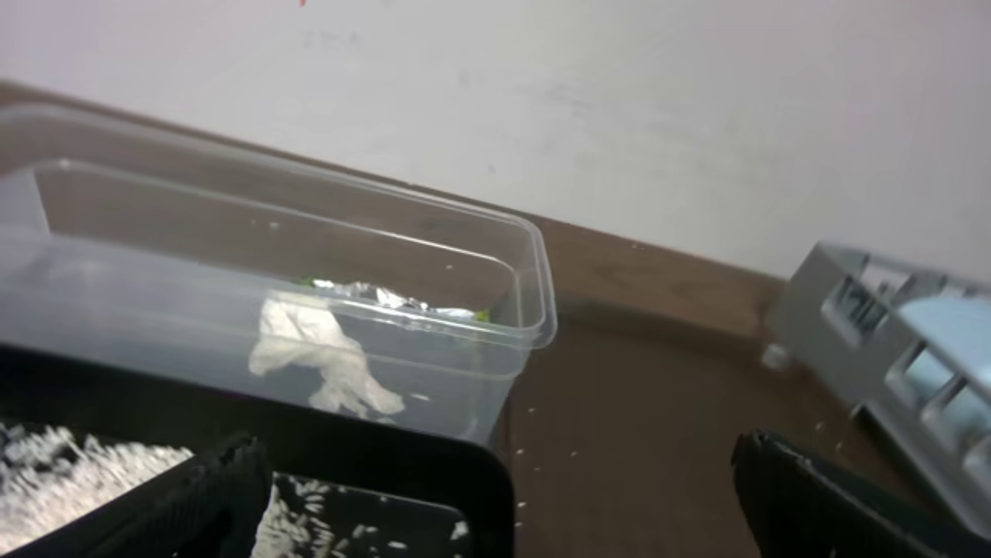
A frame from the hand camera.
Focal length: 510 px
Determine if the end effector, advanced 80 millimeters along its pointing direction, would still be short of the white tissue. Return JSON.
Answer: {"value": true}
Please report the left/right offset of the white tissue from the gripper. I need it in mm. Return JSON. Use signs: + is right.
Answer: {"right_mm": -90}
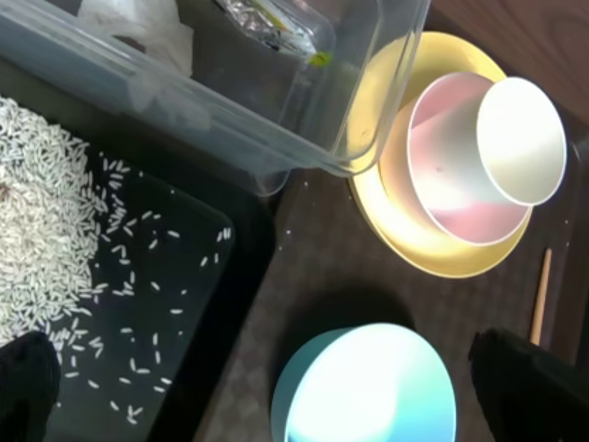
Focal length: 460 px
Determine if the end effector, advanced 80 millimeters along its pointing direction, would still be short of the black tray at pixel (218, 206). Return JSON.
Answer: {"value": true}
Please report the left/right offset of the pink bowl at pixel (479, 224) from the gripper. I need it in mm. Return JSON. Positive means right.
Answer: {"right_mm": 145}
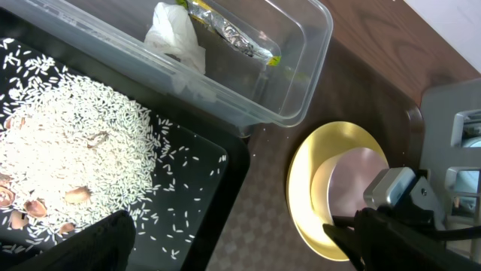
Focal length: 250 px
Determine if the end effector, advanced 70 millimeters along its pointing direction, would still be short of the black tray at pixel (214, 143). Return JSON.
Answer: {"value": true}
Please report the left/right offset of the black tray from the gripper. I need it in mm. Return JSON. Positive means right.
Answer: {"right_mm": -32}
